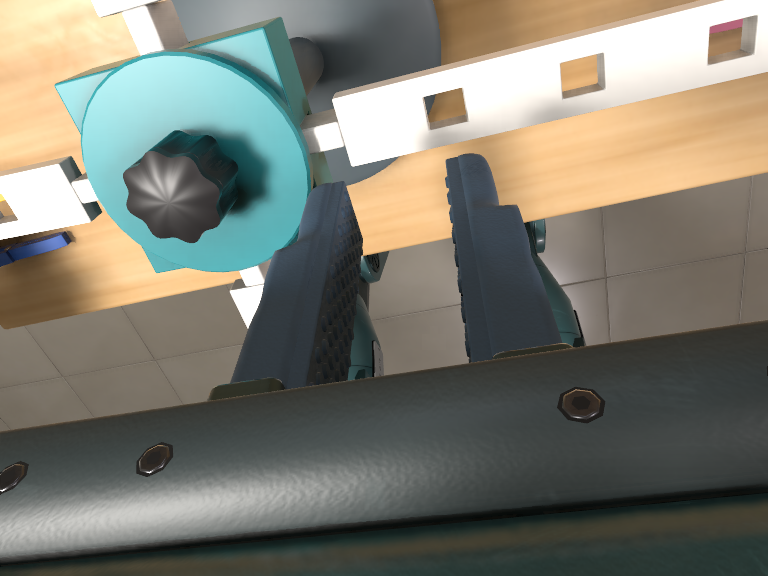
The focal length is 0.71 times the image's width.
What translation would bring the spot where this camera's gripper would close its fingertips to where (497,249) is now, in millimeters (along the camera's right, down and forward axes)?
(17, 17, -46)

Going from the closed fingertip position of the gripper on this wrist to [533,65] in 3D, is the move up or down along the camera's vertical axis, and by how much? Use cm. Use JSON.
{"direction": "up", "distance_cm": 4.6}

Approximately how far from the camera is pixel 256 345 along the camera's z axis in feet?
0.327

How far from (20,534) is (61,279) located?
48.2 centimetres

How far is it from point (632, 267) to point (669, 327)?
236 mm

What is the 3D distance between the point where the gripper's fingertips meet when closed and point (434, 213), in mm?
277

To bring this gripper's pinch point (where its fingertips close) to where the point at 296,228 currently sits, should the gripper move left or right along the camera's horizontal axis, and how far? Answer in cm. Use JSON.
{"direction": "left", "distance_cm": 3.7}

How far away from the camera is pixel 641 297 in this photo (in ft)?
4.786

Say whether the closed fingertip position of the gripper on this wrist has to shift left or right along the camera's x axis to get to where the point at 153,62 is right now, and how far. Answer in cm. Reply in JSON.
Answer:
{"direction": "left", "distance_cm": 7.7}

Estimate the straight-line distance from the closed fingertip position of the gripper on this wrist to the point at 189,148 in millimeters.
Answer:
71

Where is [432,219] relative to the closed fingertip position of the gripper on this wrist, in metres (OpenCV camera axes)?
(0.033, -0.029, 0.275)

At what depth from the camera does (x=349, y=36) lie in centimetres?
34.3

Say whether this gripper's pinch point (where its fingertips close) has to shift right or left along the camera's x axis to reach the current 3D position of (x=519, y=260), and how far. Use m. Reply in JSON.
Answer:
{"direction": "right", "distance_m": 0.020}

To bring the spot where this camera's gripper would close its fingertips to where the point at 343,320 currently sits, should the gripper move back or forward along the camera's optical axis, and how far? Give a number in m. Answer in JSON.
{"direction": "back", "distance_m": 0.031}

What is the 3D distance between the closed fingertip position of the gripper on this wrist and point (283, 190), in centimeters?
5.8

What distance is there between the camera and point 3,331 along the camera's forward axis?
1663 mm

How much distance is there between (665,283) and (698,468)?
5.087 ft

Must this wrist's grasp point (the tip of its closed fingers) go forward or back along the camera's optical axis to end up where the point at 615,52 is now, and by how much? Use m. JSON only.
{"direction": "forward", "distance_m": 0.019}

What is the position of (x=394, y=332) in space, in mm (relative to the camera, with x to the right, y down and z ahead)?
(30, 128, 1573)

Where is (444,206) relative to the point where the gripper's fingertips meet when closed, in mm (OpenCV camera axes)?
(41, -38, 269)
